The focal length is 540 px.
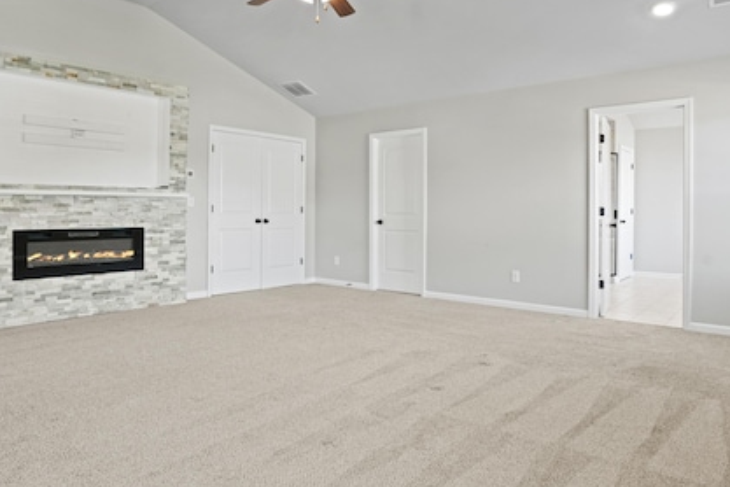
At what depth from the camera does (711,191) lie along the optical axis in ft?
15.9

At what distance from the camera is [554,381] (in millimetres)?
3540

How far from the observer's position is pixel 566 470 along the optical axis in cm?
234

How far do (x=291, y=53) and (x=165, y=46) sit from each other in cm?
145

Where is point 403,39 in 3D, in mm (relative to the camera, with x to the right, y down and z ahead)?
(390, -2109, 5438)

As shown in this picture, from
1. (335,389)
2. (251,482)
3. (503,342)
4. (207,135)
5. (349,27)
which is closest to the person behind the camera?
(251,482)

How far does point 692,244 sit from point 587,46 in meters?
2.03

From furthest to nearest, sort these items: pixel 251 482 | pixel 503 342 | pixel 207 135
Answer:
pixel 207 135 → pixel 503 342 → pixel 251 482

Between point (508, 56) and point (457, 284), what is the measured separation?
2698 mm

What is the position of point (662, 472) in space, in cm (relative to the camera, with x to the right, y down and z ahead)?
(123, 94, 235)

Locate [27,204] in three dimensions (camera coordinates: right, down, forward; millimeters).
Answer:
(-3223, -382, 5017)

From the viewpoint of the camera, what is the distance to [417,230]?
7.04 metres

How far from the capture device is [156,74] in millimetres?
5967

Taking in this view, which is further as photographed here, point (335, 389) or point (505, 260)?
point (505, 260)

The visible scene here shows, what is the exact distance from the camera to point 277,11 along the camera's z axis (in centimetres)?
533

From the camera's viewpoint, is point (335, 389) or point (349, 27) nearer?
point (335, 389)

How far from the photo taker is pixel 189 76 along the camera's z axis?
6.25 m

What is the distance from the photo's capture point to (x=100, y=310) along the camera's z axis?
220 inches

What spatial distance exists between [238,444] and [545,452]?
4.56ft

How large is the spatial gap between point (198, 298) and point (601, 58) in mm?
5096

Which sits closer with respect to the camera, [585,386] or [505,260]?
[585,386]

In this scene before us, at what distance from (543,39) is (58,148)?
4824 mm

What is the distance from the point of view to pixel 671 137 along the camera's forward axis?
8.93 meters
